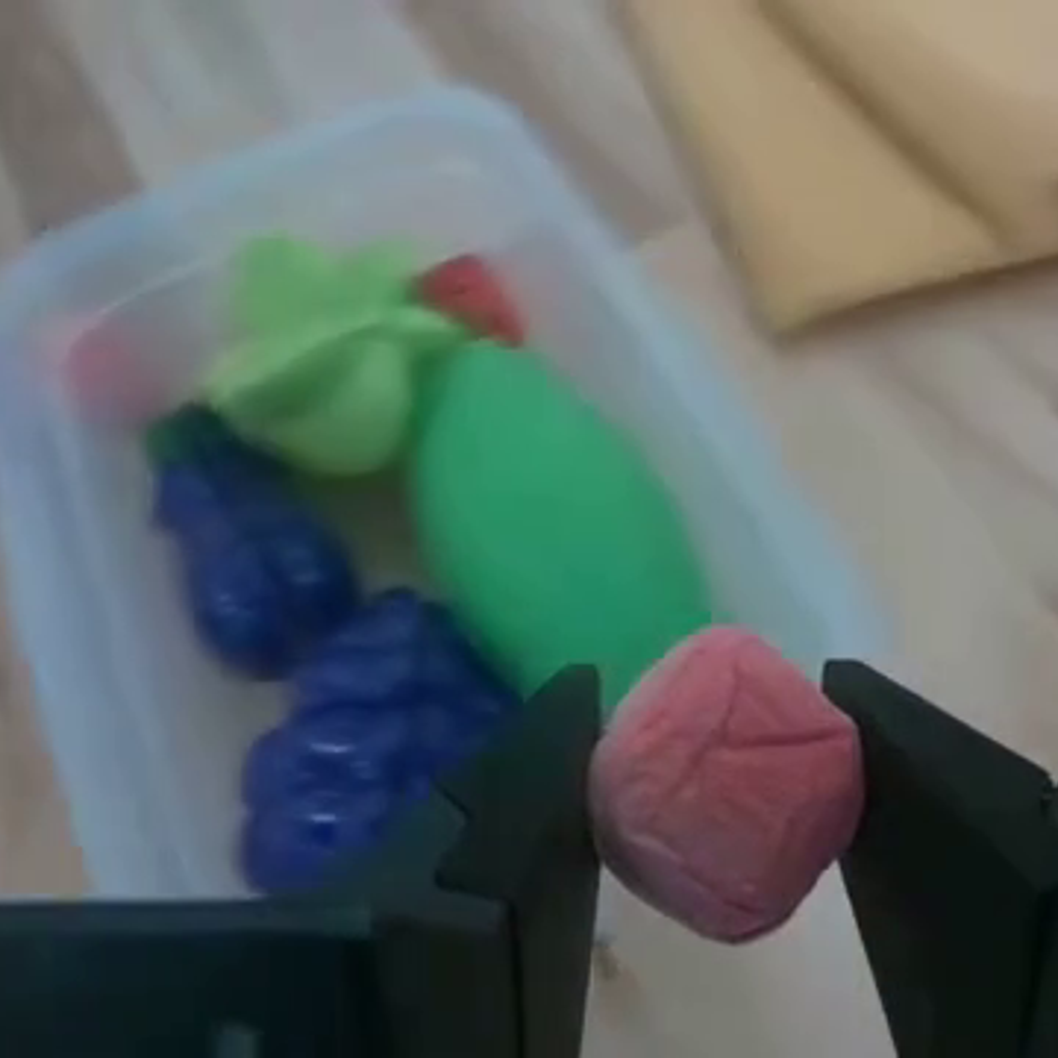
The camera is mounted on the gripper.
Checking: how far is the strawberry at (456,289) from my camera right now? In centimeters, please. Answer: Depth: 21.3 cm.
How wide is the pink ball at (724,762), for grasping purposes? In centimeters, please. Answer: 2.4 cm
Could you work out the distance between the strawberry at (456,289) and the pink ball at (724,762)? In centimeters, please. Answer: Just about 15.6 cm.
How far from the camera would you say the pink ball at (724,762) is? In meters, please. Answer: 0.085 m.
